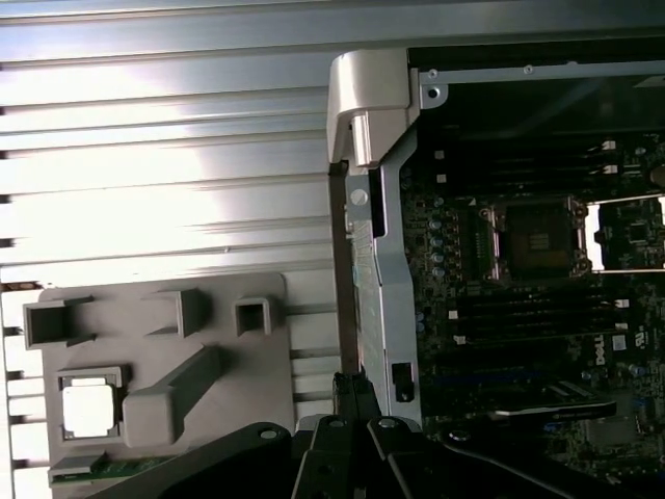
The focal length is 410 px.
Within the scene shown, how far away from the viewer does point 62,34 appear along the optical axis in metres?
0.37

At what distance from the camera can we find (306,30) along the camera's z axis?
37.2 cm

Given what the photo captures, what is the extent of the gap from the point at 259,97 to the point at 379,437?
335 millimetres

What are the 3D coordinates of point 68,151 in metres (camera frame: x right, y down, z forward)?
(-0.238, -0.096, 0.370)

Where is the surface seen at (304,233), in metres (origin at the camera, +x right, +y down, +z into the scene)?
(-0.023, -0.022, 0.374)

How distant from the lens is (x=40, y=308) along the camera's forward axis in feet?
1.07

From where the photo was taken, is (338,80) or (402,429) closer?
(402,429)

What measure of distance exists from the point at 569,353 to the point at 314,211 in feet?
0.85

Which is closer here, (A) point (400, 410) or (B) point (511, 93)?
(A) point (400, 410)

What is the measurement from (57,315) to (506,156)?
1.366 feet

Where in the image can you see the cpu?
(88,406)

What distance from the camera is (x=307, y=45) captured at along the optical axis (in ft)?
1.22

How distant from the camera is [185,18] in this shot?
14.61 inches

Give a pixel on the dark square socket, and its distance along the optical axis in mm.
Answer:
(532, 242), 358 mm

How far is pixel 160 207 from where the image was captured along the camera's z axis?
37.1 centimetres

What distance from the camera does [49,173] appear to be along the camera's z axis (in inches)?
14.54

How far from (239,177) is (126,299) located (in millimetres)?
149

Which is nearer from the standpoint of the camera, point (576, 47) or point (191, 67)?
point (576, 47)

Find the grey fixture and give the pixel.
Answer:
[198,313]

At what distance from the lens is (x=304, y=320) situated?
1.224 ft
